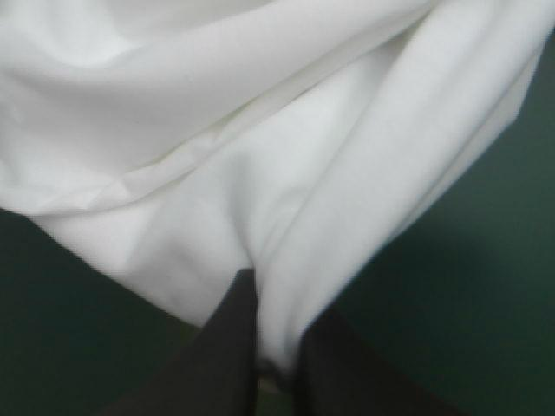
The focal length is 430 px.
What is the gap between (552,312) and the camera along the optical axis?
0.147 metres

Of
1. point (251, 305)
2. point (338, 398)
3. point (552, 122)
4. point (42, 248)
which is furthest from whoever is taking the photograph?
point (42, 248)

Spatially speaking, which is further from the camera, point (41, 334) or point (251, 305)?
point (41, 334)

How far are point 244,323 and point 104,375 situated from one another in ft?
0.444

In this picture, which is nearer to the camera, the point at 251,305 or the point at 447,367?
the point at 251,305

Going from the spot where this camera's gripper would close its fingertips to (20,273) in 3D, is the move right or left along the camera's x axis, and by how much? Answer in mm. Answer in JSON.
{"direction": "left", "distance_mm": 115}

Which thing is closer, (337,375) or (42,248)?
(337,375)

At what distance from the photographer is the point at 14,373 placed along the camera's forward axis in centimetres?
20.0

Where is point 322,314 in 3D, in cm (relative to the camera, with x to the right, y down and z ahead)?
(1.0, 2.7, 9.0)

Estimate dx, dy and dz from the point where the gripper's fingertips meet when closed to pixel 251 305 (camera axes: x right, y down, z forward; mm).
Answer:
(-7, -5, -26)

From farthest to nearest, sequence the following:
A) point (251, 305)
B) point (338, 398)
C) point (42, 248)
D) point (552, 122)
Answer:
point (42, 248), point (552, 122), point (251, 305), point (338, 398)

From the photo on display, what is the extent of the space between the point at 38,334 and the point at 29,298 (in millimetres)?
17

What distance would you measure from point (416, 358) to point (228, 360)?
0.109 m

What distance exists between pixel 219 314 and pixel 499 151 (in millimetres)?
110

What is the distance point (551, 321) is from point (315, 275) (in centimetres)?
9.9

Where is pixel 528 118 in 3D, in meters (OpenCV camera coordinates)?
(0.083, -0.022, 0.142)

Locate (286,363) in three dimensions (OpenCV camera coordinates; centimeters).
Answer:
(0.3, 4.1, 10.0)

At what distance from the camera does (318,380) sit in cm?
6.8

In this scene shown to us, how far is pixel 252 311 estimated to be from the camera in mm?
92

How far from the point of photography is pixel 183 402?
61mm

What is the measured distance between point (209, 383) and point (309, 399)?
16 mm

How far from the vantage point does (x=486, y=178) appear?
14.7 cm

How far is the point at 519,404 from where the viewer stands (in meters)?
0.151

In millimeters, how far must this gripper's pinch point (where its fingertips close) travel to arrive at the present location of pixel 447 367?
78

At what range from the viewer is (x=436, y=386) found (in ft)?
0.515

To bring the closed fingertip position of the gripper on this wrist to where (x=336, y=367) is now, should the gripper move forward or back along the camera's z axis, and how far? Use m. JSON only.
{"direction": "back", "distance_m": 0.049}

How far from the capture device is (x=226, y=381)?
67 mm
